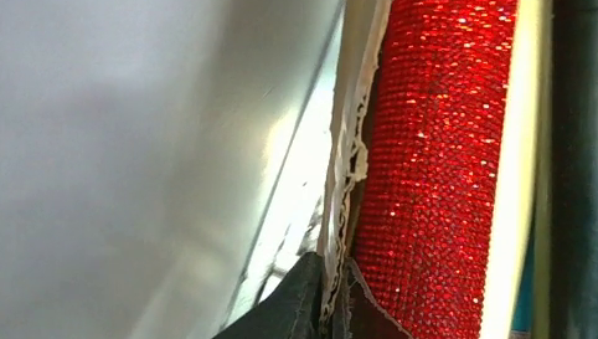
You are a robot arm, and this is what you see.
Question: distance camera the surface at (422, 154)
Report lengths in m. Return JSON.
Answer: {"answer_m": 0.142}

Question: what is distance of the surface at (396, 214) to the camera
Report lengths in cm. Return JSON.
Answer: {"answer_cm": 14.2}

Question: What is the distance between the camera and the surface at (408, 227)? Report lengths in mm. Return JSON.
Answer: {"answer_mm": 141}

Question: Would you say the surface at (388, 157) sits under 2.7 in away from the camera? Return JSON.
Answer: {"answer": false}

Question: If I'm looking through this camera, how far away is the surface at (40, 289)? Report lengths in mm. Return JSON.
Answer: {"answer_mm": 247}

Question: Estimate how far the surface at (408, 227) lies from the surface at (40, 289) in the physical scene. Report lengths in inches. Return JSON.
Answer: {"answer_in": 7.2}

